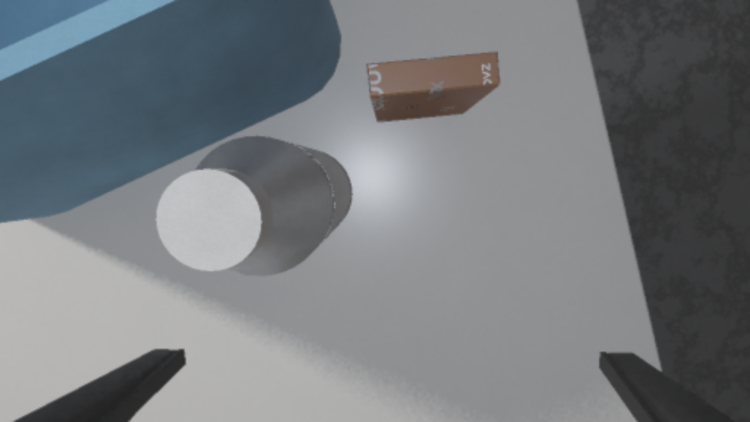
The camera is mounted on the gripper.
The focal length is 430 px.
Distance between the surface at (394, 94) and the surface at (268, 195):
70 millimetres
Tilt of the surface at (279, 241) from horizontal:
64°
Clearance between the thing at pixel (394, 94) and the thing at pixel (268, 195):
35 millimetres
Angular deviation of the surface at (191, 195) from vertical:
90°
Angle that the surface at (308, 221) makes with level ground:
63°
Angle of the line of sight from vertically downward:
6°
